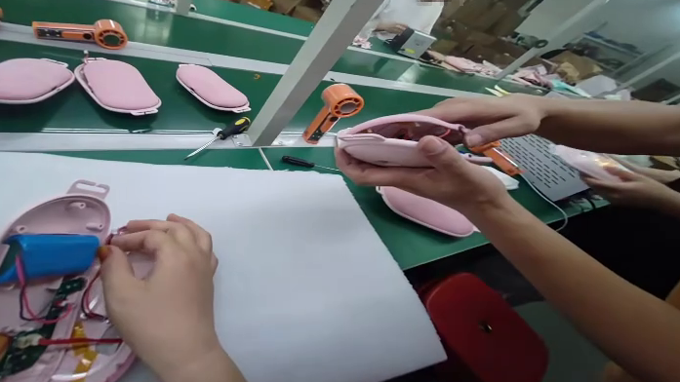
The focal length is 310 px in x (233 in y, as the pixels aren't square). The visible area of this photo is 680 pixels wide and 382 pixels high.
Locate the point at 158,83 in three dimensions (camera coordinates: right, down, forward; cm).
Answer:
(-35.0, -27.3, 50.9)

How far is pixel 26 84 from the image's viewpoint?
0.31 metres

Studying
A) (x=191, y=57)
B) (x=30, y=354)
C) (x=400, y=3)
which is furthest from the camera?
(x=400, y=3)

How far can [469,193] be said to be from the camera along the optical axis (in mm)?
280

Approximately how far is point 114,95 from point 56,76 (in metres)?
0.09

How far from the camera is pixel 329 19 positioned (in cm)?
32.8

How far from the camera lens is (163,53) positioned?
0.56 m

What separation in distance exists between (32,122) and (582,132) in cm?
75.8

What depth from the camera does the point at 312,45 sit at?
35.4 centimetres

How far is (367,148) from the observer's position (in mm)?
285

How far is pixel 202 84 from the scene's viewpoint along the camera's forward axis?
1.675 feet

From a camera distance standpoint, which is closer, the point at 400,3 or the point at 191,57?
the point at 191,57

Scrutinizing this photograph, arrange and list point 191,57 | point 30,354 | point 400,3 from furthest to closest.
point 400,3 > point 191,57 > point 30,354

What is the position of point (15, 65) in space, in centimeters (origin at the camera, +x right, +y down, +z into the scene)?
(-46.3, -23.1, 32.2)

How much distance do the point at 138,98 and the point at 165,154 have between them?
0.14 meters

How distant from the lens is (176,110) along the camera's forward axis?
49.7 cm

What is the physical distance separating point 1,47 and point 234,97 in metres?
0.44

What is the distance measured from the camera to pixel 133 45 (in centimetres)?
54.5

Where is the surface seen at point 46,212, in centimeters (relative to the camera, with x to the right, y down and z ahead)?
(-20.3, 2.4, 18.4)

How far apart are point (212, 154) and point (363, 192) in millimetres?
267

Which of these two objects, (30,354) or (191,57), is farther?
(191,57)

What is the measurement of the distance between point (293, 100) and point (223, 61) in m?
0.37
